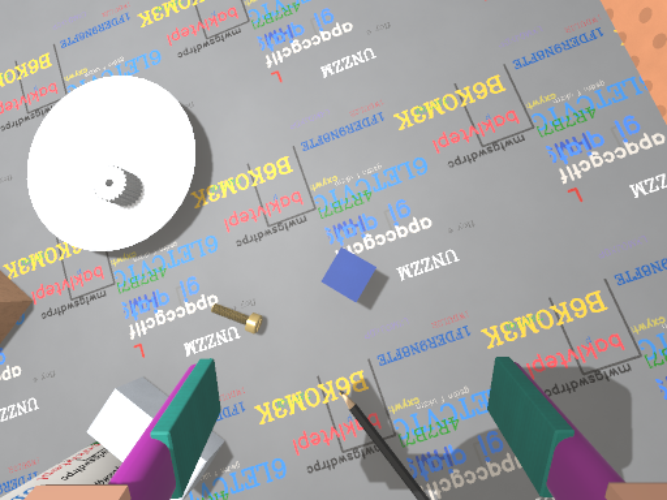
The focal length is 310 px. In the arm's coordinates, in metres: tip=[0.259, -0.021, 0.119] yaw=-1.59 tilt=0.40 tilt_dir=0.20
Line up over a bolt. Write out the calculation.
Bolt: at (240, 318)
Spot straight below the gripper: (359, 328)
Offset right in the picture ≈ -0.093 m
Offset up in the picture ≈ 0.008 m
Picture right, in the arm's axes = (cos(yaw), sin(yaw)) = (cos(-1.59), sin(-1.59)) = (-0.019, -1.000)
Picture up, in the arm's axes = (-sin(yaw), cos(yaw)) = (1.000, -0.019)
Move = offset right × picture right + offset up × picture up = -0.093 × (-0.019, -1.000) + 0.008 × (1.000, -0.019) = (0.010, 0.093) m
New position = tip + move = (0.259, -0.021) + (0.010, 0.093) = (0.269, 0.072) m
Distance to move = √(0.010² + 0.093²) = 0.094 m
Already lined up (within 0.02 m)? 0.094 ≥ 0.02, so no
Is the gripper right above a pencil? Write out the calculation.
Pencil: at (384, 448)
Spot straight below the gripper: (359, 328)
Offset right in the picture ≈ 0.017 m
Offset up in the picture ≈ -0.085 m
Picture right, in the arm's axes = (cos(yaw), sin(yaw)) = (cos(-1.59), sin(-1.59)) = (-0.019, -1.000)
Picture up, in the arm's axes = (-sin(yaw), cos(yaw)) = (1.000, -0.019)
Move = offset right × picture right + offset up × picture up = 0.017 × (-0.019, -1.000) + (-0.085) × (1.000, -0.019) = (-0.085, -0.015) m
New position = tip + move = (0.259, -0.021) + (-0.085, -0.015) = (0.174, -0.036) m
Distance to move = √((-0.085)² + (-0.015)²) = 0.086 m
Lined up (within 0.02 m)? 0.086 ≥ 0.02, so no
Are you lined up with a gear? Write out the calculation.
Gear: at (117, 186)
Spot straight below the gripper: (359, 328)
Offset right in the picture ≈ -0.194 m
Offset up in the picture ≈ 0.114 m
Picture right, in the arm's axes = (cos(yaw), sin(yaw)) = (cos(-1.59), sin(-1.59)) = (-0.019, -1.000)
Picture up, in the arm's axes = (-sin(yaw), cos(yaw)) = (1.000, -0.019)
Move = offset right × picture right + offset up × picture up = -0.194 × (-0.019, -1.000) + 0.114 × (1.000, -0.019) = (0.118, 0.192) m
New position = tip + move = (0.259, -0.021) + (0.118, 0.192) = (0.377, 0.171) m
Distance to move = √(0.118² + 0.192²) = 0.225 m
Lined up (within 0.02 m)? 0.225 ≥ 0.02, so no
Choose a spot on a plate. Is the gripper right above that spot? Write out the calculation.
Plate: at (117, 137)
Spot straight below the gripper: (359, 328)
Offset right in the picture ≈ -0.214 m
Offset up in the picture ≈ 0.167 m
Picture right, in the arm's axes = (cos(yaw), sin(yaw)) = (cos(-1.59), sin(-1.59)) = (-0.019, -1.000)
Picture up, in the arm's axes = (-sin(yaw), cos(yaw)) = (1.000, -0.019)
Move = offset right × picture right + offset up × picture up = -0.214 × (-0.019, -1.000) + 0.167 × (1.000, -0.019) = (0.171, 0.211) m
New position = tip + move = (0.259, -0.021) + (0.171, 0.211) = (0.430, 0.190) m
Distance to move = √(0.171² + 0.211²) = 0.272 m
Lined up (within 0.02 m)? 0.272 ≥ 0.02, so no
